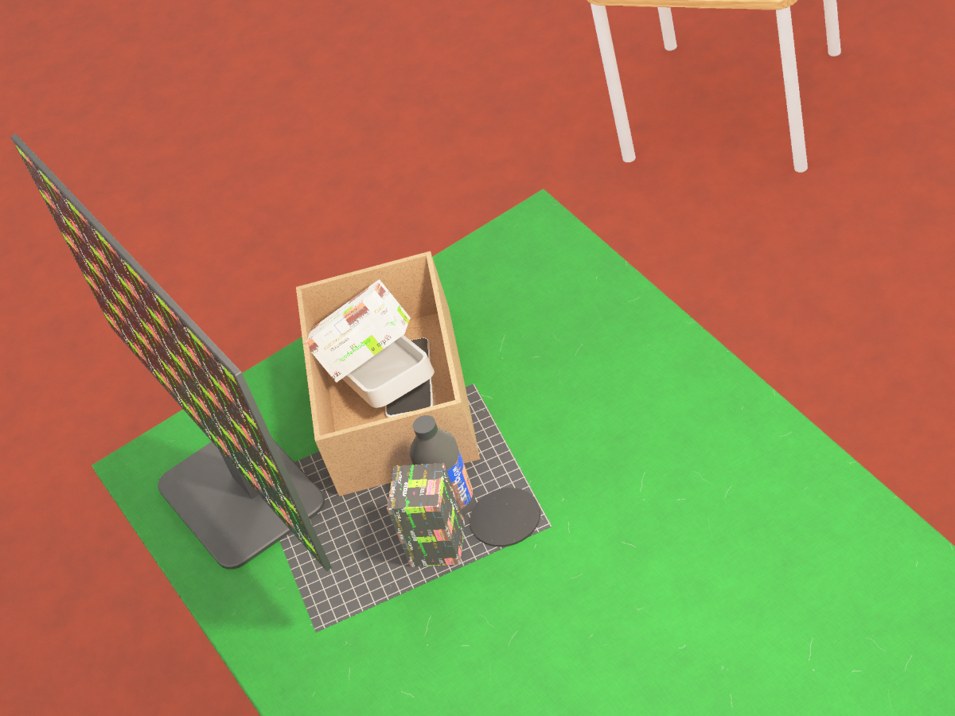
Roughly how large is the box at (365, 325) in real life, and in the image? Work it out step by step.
True size ≈ 13.6 cm
Edge pixels: (318, 360), (397, 302)
Size in pixels = sqrt((397 - 318)^2 + (360 - 302)^2) = 98 px
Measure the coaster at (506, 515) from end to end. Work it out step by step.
True size ≈ 9.2 cm
Edge pixels: (471, 526), (539, 507)
Size in pixels = sqrt((539 - 471)^2 + (526 - 507)^2) = 71 px
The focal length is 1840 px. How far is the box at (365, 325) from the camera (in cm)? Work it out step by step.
Distance from the camera = focal length * true size / size in pixels = 1840 * 13.6 / 98 = 255.3 cm
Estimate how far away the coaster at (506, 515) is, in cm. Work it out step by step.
Distance from the camera = focal length * true size / size in pixels = 1840 * 9.2 / 71 = 238.4 cm
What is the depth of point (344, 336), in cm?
254.5
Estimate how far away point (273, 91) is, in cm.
446.8
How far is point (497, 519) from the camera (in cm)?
242.4
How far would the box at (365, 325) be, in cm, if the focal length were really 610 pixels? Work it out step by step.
Distance from the camera = focal length * true size / size in pixels = 610 * 13.6 / 98 = 84.7 cm
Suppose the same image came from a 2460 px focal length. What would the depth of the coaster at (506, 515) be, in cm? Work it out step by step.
Distance from the camera = focal length * true size / size in pixels = 2460 * 9.2 / 71 = 318.8 cm
